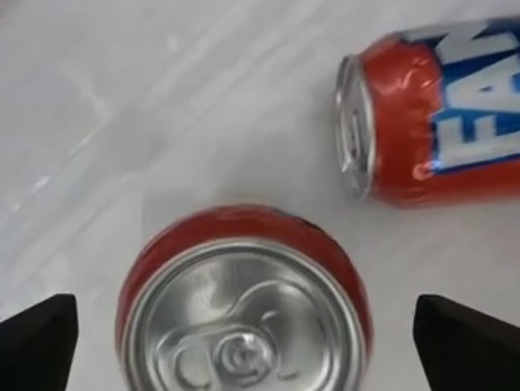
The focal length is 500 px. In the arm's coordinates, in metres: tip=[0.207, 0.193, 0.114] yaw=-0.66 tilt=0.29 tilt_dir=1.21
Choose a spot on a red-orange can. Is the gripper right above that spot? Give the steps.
Red-orange can: at (244, 333)
Spot straight below the gripper: (241, 314)
Gap right in the picture ≈ 0.000 m
Gap up in the picture ≈ -0.004 m
Picture right, in the arm's axes = (cos(yaw), sin(yaw)) = (cos(-0.66), sin(-0.66)) = (0.790, -0.613)
Picture up, in the arm's axes = (-sin(yaw), cos(yaw)) = (0.613, 0.790)
Move = gap right · picture right + gap up · picture up = 0.000 · (0.790, -0.613) + (-0.004) · (0.613, 0.790) = (-0.002, -0.003) m
Goal = tip + move = (0.207, 0.193) + (-0.002, -0.003) = (0.205, 0.190) m
Distance to move = √((-0.002)² + (-0.003)²) = 0.004 m
Lined up (within 0.02 m)? 0.004 < 0.02, so yes
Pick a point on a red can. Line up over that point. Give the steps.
Red can: at (508, 107)
Spot straight below the gripper: (241, 314)
Gap right in the picture ≈ 0.082 m
Gap up in the picture ≈ 0.053 m
Picture right, in the arm's axes = (cos(yaw), sin(yaw)) = (cos(-0.66), sin(-0.66)) = (0.790, -0.613)
Picture up, in the arm's axes = (-sin(yaw), cos(yaw)) = (0.613, 0.790)
Move = gap right · picture right + gap up · picture up = 0.082 · (0.790, -0.613) + 0.053 · (0.613, 0.790) = (0.097, -0.008) m
Goal = tip + move = (0.207, 0.193) + (0.097, -0.008) = (0.304, 0.185) m
Distance to move = √(0.097² + (-0.008)²) = 0.097 m
Lined up already (within 0.02 m)? 0.097 ≥ 0.02, so no
